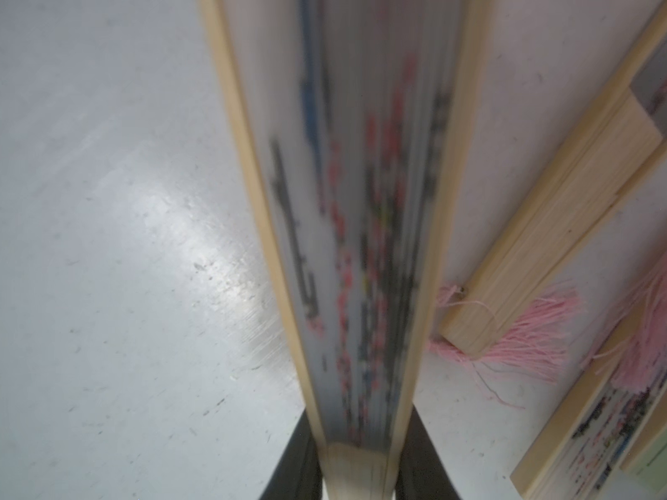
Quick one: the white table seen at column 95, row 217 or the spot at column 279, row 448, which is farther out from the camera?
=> the spot at column 279, row 448
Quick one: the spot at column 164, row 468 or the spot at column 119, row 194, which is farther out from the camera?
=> the spot at column 164, row 468
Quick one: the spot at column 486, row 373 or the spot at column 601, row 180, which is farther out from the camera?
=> the spot at column 486, row 373
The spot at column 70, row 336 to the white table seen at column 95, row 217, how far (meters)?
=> 0.041 m
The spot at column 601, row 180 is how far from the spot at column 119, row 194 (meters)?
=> 0.170 m
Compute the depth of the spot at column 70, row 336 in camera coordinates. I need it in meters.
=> 0.095 m
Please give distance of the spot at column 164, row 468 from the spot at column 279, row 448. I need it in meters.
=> 0.047 m
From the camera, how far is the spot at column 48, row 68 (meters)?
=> 0.078 m
